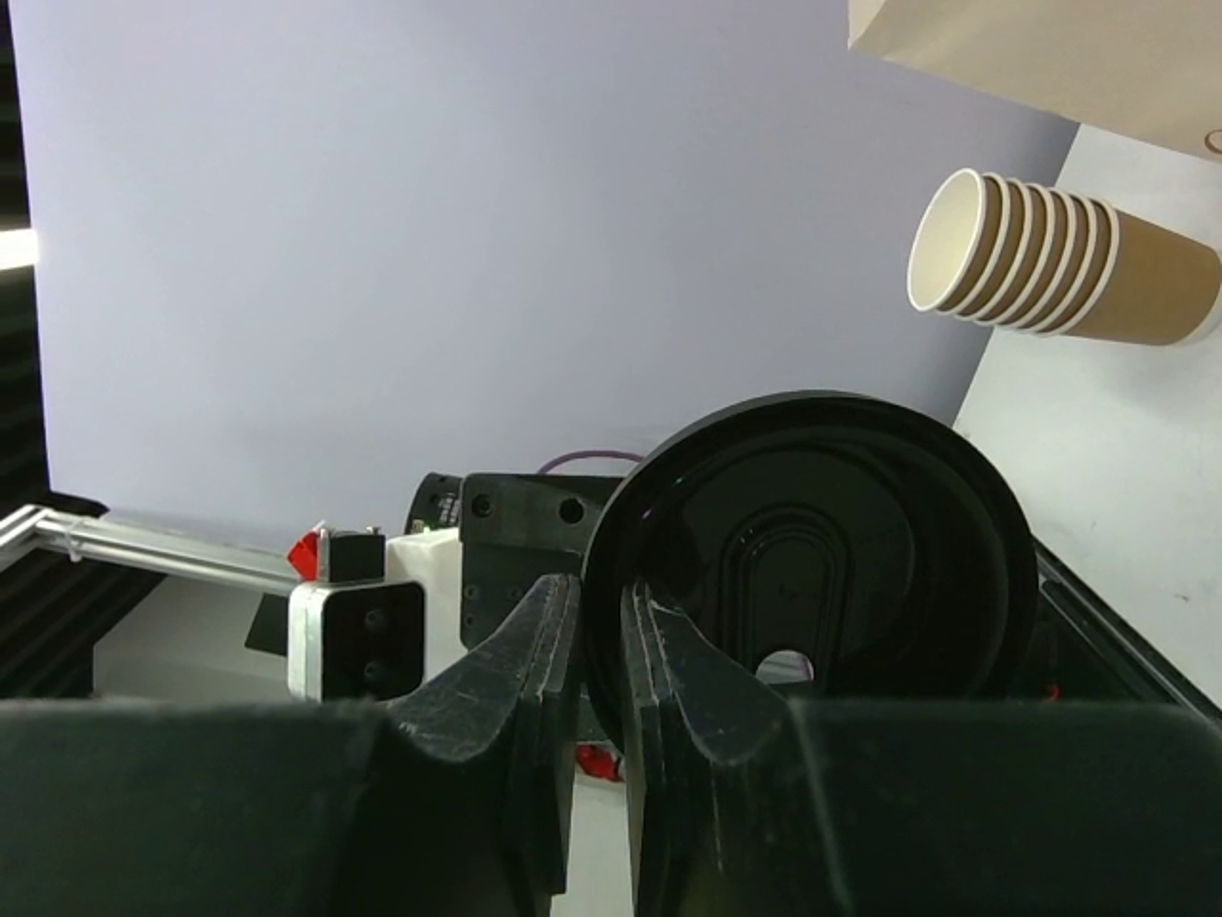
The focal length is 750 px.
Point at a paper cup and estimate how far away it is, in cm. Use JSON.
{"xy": [1033, 239], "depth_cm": 43.1}
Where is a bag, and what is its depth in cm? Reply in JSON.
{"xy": [1131, 67], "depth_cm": 38.4}
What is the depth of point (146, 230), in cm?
70.7
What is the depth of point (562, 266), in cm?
71.4
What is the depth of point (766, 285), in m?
0.723
